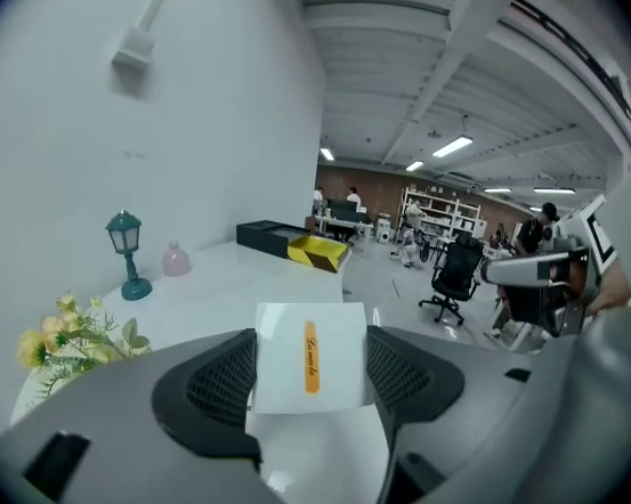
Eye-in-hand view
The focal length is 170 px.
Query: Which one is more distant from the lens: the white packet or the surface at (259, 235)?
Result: The surface at (259, 235).
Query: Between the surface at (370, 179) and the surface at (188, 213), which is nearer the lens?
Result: The surface at (188, 213).
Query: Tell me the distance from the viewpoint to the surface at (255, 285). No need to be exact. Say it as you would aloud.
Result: Forty-three centimetres.
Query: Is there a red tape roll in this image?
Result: No.
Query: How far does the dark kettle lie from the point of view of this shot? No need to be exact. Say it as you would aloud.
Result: No dark kettle in view.
